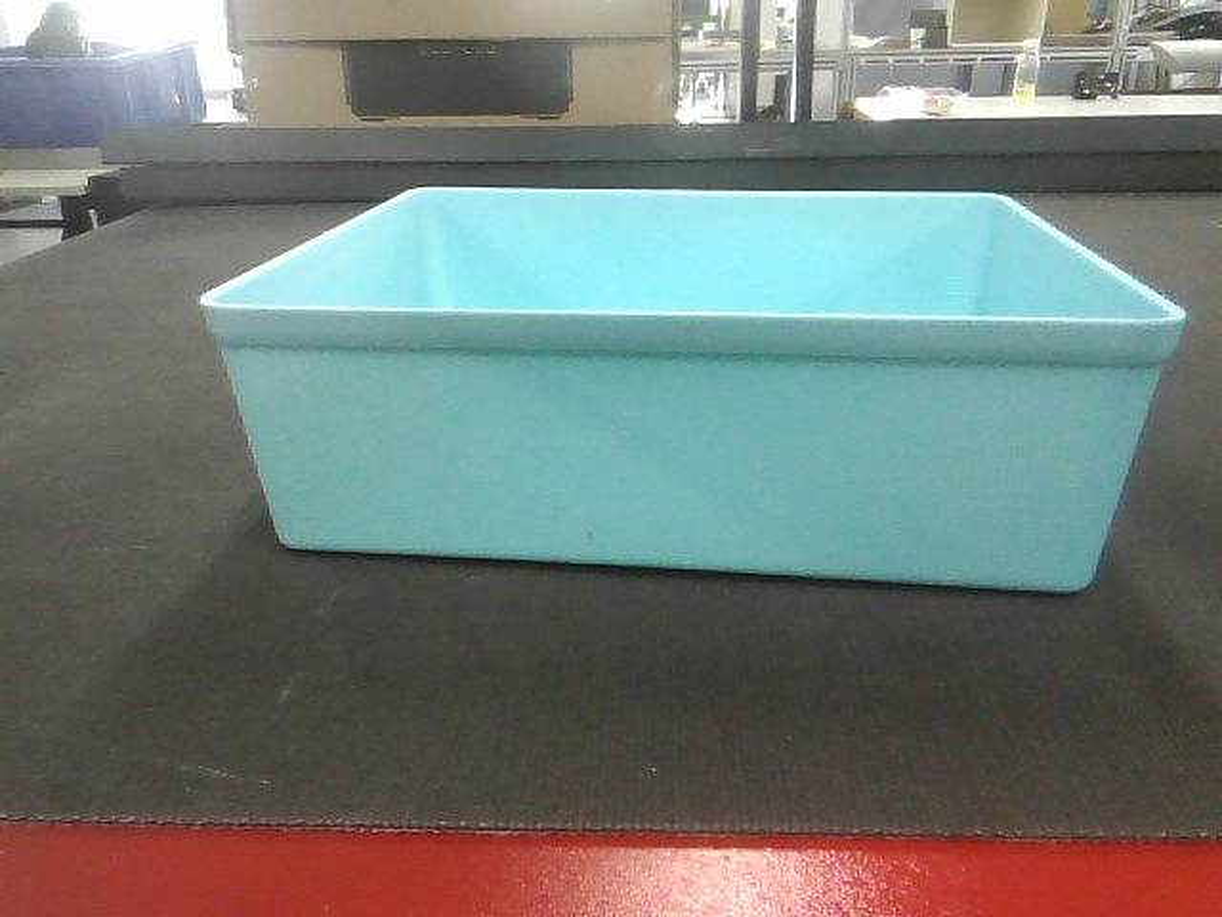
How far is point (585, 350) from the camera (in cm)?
30.9
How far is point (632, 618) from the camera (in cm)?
32.6
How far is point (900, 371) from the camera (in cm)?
29.8
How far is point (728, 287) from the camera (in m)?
0.523
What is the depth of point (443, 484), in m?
0.340
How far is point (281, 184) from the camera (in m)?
1.068
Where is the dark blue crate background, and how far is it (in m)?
(44, 100), 1.695 m
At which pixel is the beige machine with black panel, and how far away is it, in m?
(302, 62), 1.048 m
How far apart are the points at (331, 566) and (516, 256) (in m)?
0.244
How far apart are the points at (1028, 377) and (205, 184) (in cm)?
105.0
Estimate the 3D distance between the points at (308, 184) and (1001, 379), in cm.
96.7
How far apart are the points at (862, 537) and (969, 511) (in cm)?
3.6
